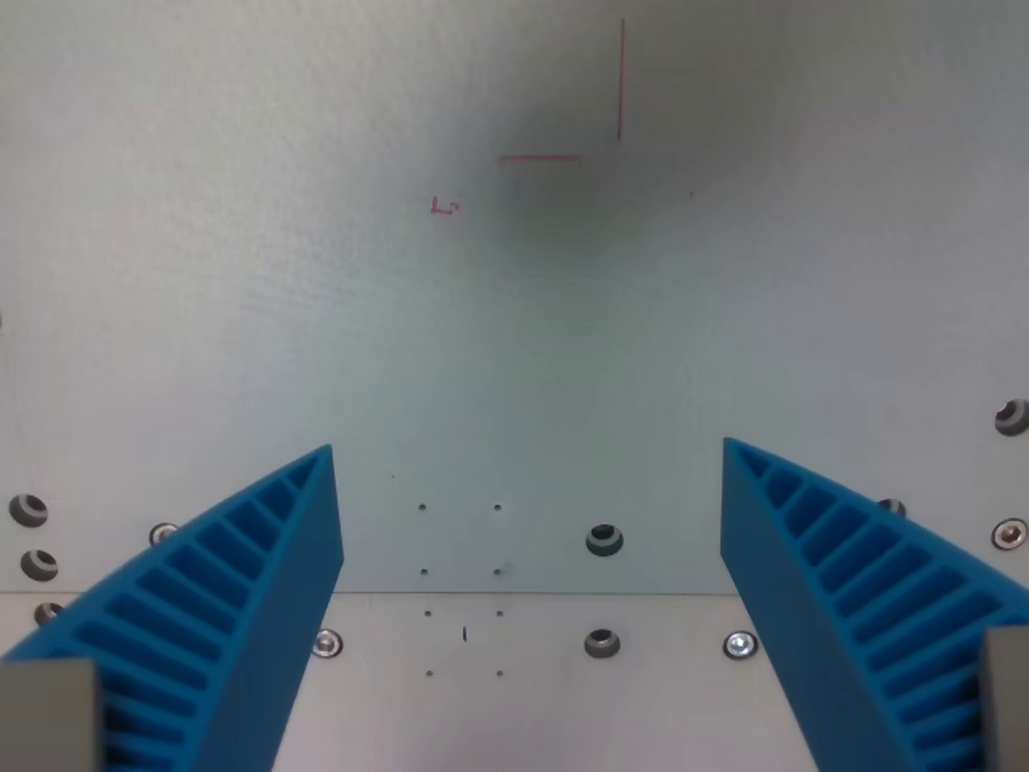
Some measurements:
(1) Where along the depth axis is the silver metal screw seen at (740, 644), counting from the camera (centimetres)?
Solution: 49.6cm
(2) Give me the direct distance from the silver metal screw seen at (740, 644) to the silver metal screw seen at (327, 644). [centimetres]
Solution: 21.0cm
